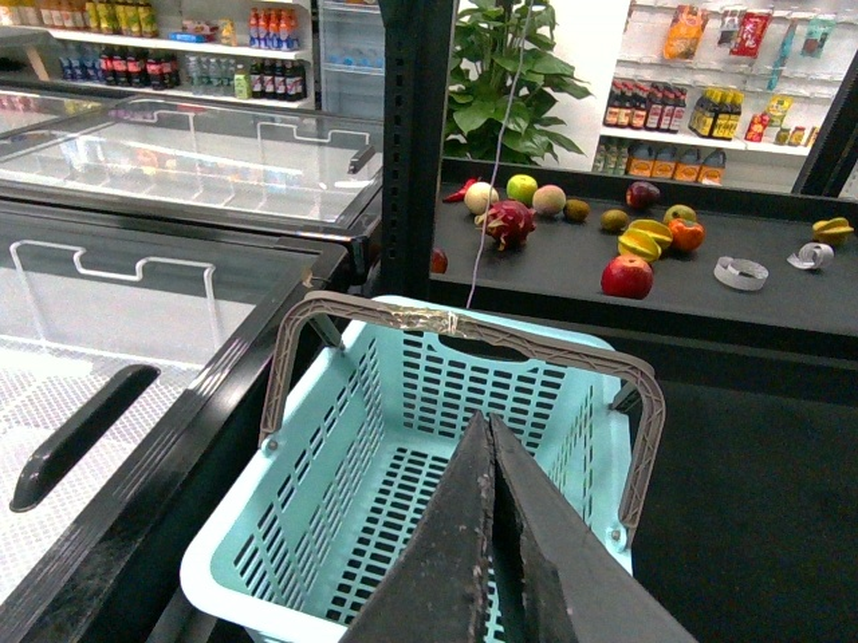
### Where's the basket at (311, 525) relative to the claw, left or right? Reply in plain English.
Aligning the TCP with the basket at (311, 525) requires a shift to the left.

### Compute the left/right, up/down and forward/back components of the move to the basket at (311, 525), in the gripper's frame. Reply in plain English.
Measured from the fingertips in the end effector's frame, the basket at (311, 525) lies 0.119 m left, 0.341 m down and 0.260 m forward.

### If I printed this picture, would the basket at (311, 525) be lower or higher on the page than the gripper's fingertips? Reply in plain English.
The basket at (311, 525) is lower in the picture.

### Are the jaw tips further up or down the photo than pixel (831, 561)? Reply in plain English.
The jaw tips are further up in the photo.

